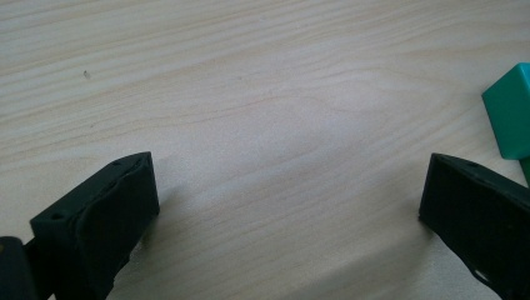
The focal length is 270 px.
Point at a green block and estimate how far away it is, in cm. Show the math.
Pixel: (506, 96)
Edges: (506, 74), (506, 158)
Apparent span = 158 - 74 = 84 px
True span ≈ 3.3 cm
Distance = focal length × true span / apparent span = 270 × 3.3 / 84 = 10.6 cm
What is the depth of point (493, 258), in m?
0.063
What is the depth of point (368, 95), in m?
0.118
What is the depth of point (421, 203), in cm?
9.2
